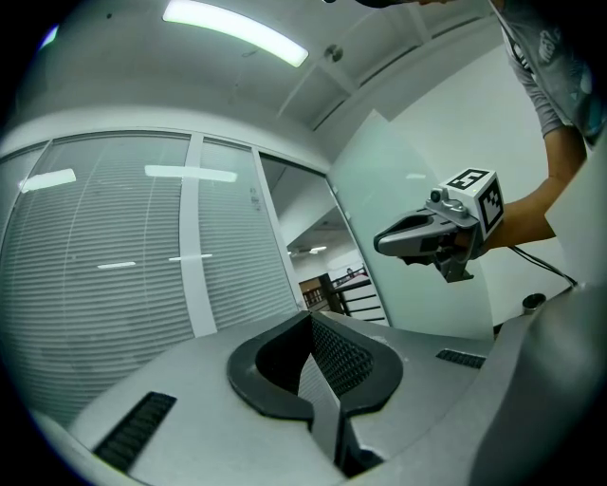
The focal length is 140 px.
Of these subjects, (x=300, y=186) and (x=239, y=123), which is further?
(x=300, y=186)

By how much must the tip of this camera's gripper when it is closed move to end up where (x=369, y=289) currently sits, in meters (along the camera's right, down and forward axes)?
(1.060, 0.758, 2.090)

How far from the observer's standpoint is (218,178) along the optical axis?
80.3cm

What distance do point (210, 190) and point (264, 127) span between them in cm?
127.0

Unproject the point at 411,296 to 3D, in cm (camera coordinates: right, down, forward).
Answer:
(105.9, 55.5, 119.0)

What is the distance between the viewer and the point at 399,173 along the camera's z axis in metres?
1.097

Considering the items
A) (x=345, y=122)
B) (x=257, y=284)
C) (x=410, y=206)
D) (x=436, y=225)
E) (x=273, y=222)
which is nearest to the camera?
(x=436, y=225)

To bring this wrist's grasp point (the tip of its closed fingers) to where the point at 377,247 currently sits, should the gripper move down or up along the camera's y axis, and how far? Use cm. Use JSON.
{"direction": "up", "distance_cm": 4.5}

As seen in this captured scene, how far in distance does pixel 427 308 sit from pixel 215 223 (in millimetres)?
1861

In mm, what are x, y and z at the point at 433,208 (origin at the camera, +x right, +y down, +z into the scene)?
(206, -53, 181)

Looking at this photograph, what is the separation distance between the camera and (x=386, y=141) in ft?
3.634

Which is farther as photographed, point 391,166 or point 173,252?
point 391,166

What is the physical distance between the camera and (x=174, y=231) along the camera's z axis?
537 mm

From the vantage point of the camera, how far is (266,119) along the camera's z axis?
1589 millimetres

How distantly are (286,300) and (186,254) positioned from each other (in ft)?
1.849

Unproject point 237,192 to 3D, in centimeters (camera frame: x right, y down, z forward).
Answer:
(-44.1, -32.1, 85.7)

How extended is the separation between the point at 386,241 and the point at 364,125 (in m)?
1.713

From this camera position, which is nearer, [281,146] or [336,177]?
[281,146]

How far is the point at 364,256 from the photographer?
1.586 meters

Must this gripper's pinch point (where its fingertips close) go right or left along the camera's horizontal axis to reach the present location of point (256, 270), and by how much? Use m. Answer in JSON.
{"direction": "left", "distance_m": 0.269}

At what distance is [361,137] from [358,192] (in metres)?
0.621

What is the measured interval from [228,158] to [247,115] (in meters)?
1.027

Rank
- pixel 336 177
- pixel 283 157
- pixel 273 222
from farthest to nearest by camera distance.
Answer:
pixel 336 177, pixel 283 157, pixel 273 222

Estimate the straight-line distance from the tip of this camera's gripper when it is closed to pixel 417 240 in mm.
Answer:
146

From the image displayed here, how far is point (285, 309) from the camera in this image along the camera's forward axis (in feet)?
2.440

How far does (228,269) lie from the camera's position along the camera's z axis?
0.646 m

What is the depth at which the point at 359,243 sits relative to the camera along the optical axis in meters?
1.619
